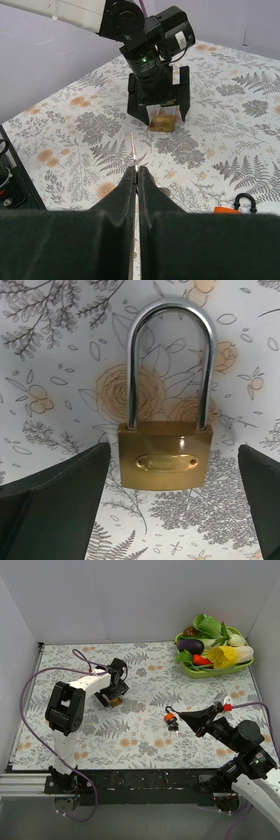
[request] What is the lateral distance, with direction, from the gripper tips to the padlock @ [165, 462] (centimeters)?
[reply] Left by 0.4 cm
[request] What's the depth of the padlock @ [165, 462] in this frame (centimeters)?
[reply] 14.0 cm
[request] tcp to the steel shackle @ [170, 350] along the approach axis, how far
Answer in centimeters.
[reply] 2.7 cm
